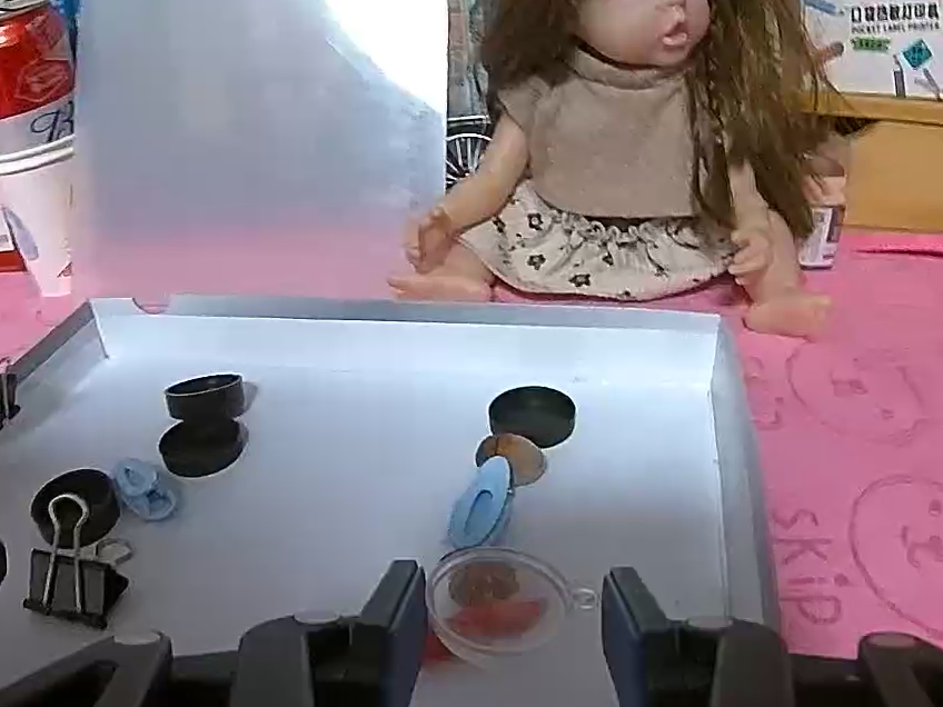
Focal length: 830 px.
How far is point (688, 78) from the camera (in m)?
0.383
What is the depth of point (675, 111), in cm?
38.8
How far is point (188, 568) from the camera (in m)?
0.259
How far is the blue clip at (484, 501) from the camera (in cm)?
28.5
